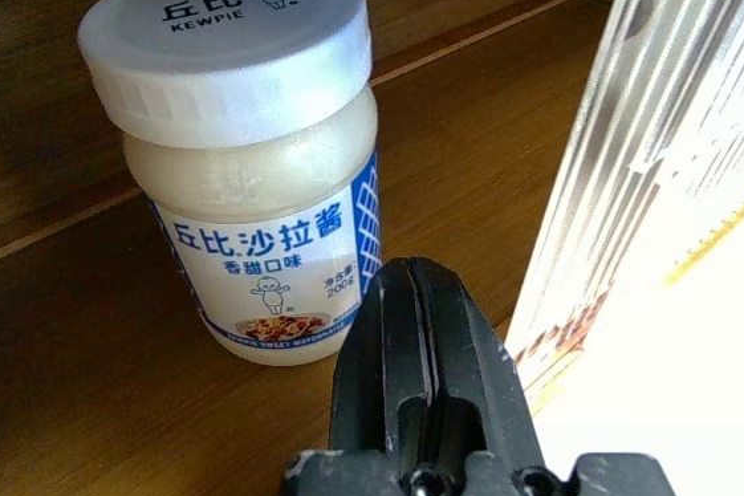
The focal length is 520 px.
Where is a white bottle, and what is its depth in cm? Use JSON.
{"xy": [232, 62], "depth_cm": 9.0}
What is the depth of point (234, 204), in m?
0.11
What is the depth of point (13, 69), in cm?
16.7
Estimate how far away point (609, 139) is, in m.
0.09
